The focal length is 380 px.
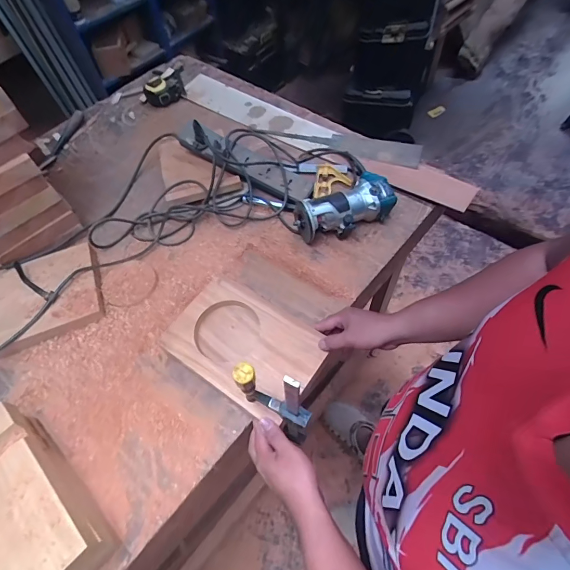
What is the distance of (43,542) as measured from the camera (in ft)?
1.503

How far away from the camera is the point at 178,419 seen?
0.621 metres

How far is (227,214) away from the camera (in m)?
0.841

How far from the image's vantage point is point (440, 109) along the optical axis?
2.322 meters

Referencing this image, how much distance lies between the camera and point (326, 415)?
135.9cm

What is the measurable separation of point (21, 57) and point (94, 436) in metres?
1.814

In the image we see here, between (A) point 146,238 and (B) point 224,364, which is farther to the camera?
(A) point 146,238

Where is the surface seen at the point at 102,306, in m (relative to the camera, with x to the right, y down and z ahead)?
(-0.354, 0.041, 0.728)

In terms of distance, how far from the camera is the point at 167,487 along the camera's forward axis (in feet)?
1.870

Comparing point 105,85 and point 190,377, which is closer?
point 190,377

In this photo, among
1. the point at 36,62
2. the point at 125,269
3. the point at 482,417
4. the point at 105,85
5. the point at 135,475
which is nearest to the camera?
the point at 482,417

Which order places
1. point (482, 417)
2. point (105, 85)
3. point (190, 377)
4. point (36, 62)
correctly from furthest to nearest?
point (105, 85)
point (36, 62)
point (190, 377)
point (482, 417)

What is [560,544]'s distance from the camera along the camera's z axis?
0.580ft

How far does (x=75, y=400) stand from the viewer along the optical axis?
0.648 metres

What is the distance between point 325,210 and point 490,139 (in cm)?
193.0

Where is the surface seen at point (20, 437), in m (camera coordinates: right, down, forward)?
(-0.379, 0.218, 0.537)

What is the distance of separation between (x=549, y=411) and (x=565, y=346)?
0.144ft

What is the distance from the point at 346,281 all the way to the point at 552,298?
476 millimetres

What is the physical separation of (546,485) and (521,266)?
323 millimetres

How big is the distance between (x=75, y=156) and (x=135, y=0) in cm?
135.1

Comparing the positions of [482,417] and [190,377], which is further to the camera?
[190,377]

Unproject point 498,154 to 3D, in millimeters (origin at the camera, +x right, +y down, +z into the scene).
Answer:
(1188, -725, 2087)

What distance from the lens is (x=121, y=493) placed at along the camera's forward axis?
574 mm
